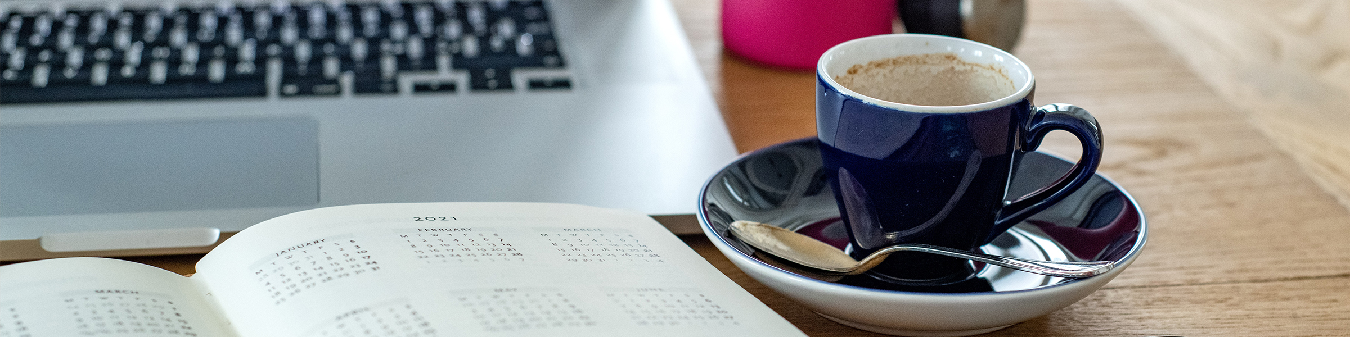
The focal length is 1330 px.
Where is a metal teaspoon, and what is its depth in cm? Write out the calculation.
Location: (854, 267)
Endpoints: (732, 232), (1112, 267)
Size in pixels = sqrt((1112 - 732)**2 + (267 - 232)**2) = 382 px
True size ~ 11.6 cm
Distance from the camera = focal length * true size / size in pixels = 1330 * 11.6 / 382 = 40.4 cm
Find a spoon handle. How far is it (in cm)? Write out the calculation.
Location: (1010, 260)
Endpoints: (875, 253), (1110, 268)
Size in pixels = sqrt((1110 - 875)**2 + (268 - 253)**2) = 235 px
True size ~ 6.5 cm
Distance from the camera = focal length * true size / size in pixels = 1330 * 6.5 / 235 = 36.8 cm
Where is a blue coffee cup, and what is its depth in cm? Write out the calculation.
Location: (937, 158)
Endpoints: (821, 155), (1099, 160)
Size in pixels = sqrt((1099 - 821)**2 + (160 - 155)**2) = 278 px
True size ~ 8.0 cm
Distance from the camera = focal length * true size / size in pixels = 1330 * 8.0 / 278 = 38.3 cm
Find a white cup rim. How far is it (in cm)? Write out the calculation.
Location: (948, 48)
Endpoints: (818, 64), (1034, 77)
Size in pixels = sqrt((1034 - 818)**2 + (77 - 64)**2) = 216 px
True size ~ 6.5 cm
Distance from the camera = focal length * true size / size in pixels = 1330 * 6.5 / 216 = 40.0 cm
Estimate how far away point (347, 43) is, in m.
0.56
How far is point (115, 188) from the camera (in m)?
0.44
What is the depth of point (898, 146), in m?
0.37
